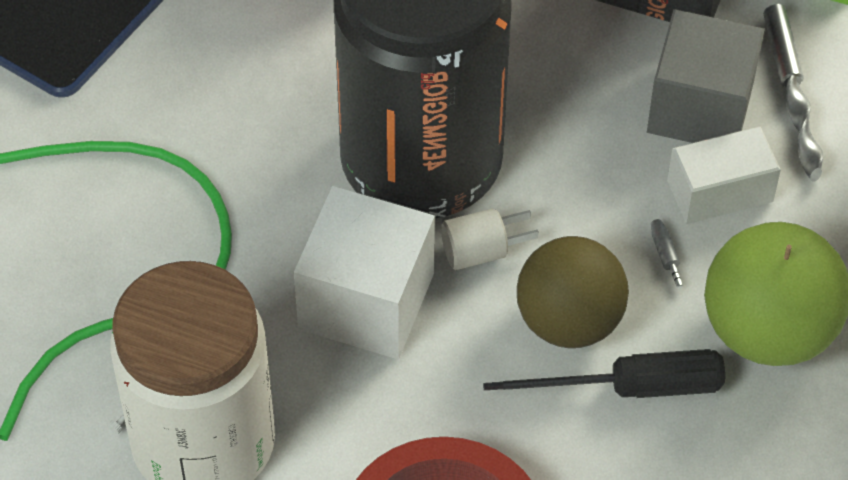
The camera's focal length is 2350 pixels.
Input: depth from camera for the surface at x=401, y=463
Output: About 1.139 m.
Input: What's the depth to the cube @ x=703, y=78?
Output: About 1.235 m.
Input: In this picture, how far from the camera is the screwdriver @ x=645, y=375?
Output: About 1.170 m.
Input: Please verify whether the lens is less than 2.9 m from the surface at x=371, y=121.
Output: Yes.
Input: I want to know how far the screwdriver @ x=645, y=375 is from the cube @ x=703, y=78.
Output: About 0.170 m.
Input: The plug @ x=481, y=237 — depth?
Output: About 1.210 m.
